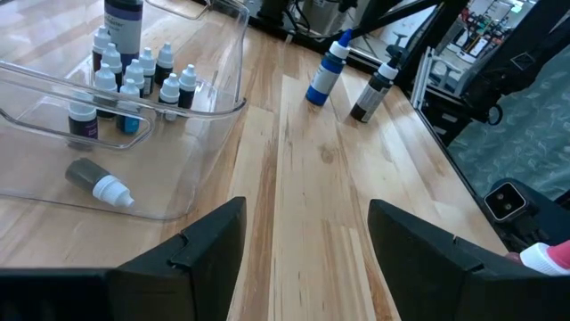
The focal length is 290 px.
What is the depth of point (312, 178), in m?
0.32
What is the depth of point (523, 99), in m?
2.67
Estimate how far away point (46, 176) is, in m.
0.20
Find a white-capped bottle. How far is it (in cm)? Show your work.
Pixel: (147, 61)
Edges: (146, 47), (150, 93)
Apparent size = √((150 - 146)² + (93 - 47)²) = 46 px
Physical size ≈ 4.7 cm
Distance from the camera = focal length × physical size / apparent size = 290 × 4.7 / 46 = 29.6 cm
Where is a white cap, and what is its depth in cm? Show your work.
Pixel: (111, 192)
Edges: (97, 183), (133, 201)
Apparent size = √((133 - 97)² + (201 - 183)²) = 40 px
Physical size ≈ 2.6 cm
Distance from the camera = focal length × physical size / apparent size = 290 × 2.6 / 40 = 18.9 cm
